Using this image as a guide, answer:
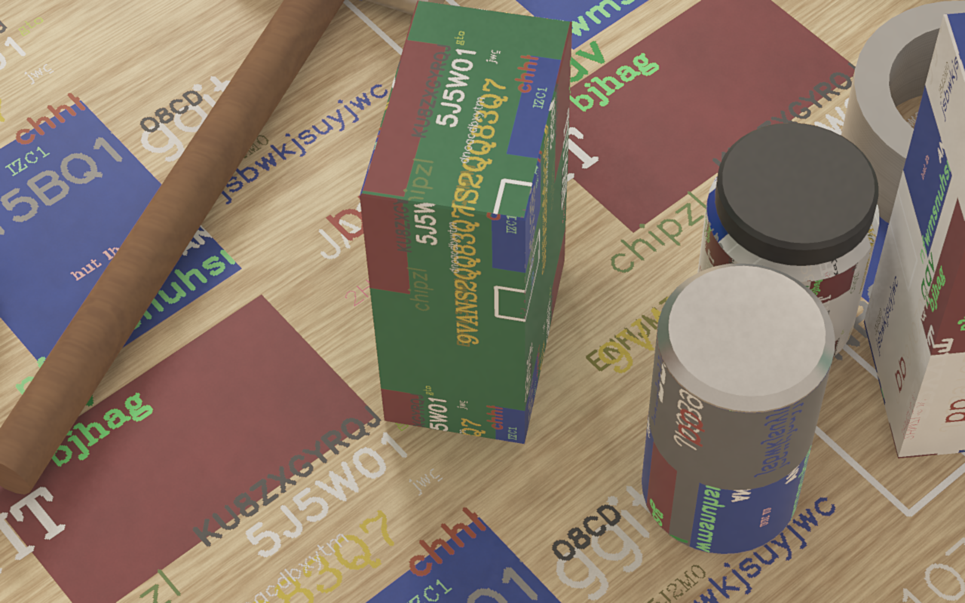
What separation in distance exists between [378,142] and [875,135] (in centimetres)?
25.9

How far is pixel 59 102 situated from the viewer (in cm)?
95.7

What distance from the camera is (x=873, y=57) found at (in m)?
0.90

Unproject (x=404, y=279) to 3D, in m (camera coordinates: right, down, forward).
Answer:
(-0.030, -0.009, 0.758)

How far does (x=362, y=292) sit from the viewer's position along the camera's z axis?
89.1 cm

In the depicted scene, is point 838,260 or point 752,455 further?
point 838,260

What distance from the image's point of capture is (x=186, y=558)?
817 millimetres

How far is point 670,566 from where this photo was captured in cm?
81.1

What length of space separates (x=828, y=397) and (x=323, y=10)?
311 mm

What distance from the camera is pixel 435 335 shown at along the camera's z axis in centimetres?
78.7

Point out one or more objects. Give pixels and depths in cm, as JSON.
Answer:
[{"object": "jar", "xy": [797, 213], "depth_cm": 79.2}]

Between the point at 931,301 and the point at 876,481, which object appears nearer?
the point at 931,301

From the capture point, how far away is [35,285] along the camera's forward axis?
0.90 meters

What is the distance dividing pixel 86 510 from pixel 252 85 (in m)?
0.22

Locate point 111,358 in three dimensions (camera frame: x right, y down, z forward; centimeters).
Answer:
(-16.1, 2.5, 85.7)

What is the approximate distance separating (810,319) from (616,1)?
306mm

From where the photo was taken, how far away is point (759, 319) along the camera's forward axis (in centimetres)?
73.3

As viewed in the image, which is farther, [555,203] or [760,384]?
[555,203]
